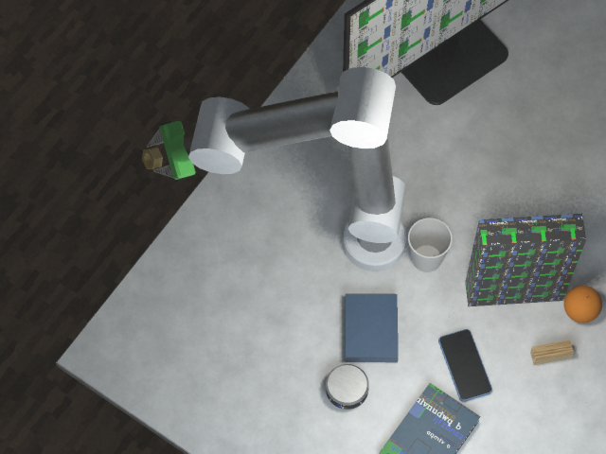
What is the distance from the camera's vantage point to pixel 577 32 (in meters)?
3.36

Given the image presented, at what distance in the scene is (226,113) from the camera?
2747mm

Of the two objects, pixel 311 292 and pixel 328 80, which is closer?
pixel 311 292

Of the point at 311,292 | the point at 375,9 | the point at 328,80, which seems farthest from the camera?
the point at 328,80

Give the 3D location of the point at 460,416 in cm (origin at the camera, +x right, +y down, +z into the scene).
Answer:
(30.6, 36.8, 296.9)

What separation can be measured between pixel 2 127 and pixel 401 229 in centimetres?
158.5

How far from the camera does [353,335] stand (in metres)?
3.04

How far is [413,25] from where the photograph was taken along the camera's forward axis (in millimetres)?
3083

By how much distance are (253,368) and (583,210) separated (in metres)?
0.77

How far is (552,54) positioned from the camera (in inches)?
131.43

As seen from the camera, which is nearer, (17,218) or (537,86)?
(537,86)

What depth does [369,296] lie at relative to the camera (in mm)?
3076

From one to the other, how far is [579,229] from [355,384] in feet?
1.76

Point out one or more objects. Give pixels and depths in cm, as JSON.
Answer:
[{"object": "box", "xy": [524, 259], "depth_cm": 288.9}, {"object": "phone", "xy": [465, 365], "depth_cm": 303.5}]

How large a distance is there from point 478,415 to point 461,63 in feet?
2.63

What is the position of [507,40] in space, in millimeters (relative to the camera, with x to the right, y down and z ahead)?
(449, -410, 3354)

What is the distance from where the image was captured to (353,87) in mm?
2616

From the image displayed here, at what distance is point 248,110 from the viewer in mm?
2736
